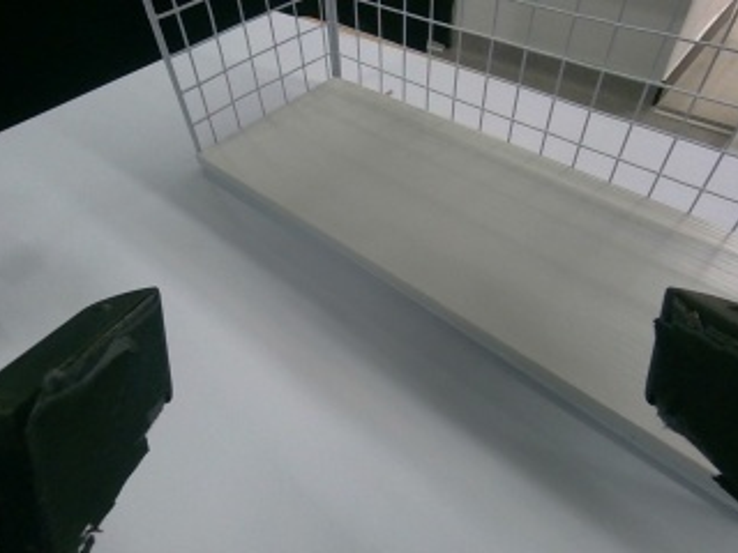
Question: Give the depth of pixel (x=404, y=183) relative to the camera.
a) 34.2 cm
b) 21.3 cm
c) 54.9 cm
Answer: a)

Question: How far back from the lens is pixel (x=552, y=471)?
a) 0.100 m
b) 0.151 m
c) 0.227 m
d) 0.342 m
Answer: c)

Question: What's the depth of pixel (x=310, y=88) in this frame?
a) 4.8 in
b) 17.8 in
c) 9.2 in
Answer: b)

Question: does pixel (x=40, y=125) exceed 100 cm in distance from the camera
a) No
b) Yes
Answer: a)

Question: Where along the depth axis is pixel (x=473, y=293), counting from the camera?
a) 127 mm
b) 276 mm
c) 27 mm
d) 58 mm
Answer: b)

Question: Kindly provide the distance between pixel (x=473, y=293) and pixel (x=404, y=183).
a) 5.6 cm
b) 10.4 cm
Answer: b)

